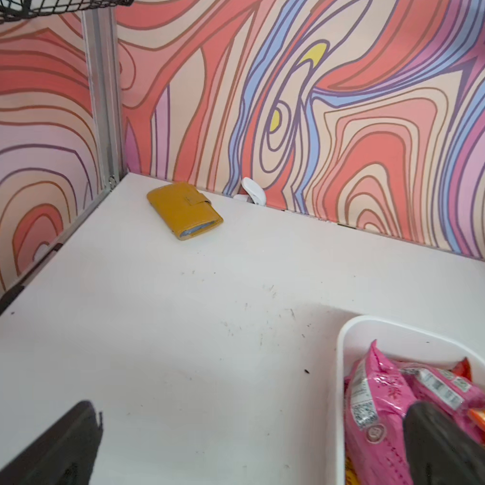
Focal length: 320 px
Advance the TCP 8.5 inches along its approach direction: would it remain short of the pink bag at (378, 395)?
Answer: no
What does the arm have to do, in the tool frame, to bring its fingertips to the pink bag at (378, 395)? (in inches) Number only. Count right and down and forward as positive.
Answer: 3.8, 4.6, 4.0
